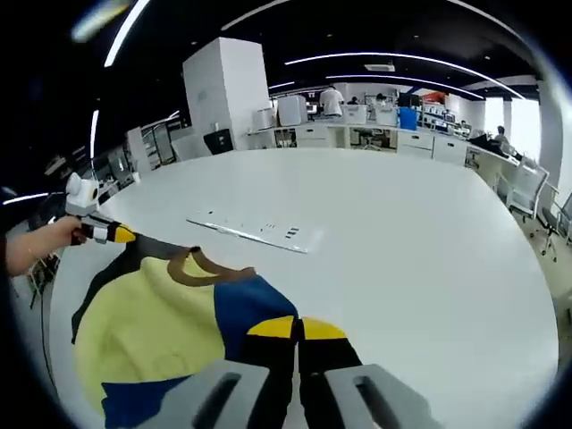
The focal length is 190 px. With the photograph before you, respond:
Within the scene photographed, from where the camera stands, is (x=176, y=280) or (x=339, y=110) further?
(x=339, y=110)

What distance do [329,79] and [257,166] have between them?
6.50 meters

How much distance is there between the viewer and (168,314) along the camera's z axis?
0.15 metres

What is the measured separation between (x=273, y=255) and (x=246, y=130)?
276.8 cm

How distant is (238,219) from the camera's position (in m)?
0.34

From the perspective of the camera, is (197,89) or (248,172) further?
(197,89)

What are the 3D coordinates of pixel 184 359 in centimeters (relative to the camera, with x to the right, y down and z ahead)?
(-9.8, 11.6, 11.6)

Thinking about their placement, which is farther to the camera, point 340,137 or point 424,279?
point 340,137

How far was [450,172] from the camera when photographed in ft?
1.40

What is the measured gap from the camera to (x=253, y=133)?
7.630 feet

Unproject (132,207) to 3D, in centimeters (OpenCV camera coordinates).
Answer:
(-65.4, -8.8, 54.9)

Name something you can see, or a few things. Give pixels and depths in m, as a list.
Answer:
- garment (170,331): 0.139 m

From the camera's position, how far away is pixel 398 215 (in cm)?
28.2

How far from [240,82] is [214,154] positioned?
3.988ft

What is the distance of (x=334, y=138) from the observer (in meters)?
2.07

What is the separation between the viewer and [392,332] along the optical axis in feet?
0.45

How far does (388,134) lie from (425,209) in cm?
424.7

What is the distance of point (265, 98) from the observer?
102.75 inches
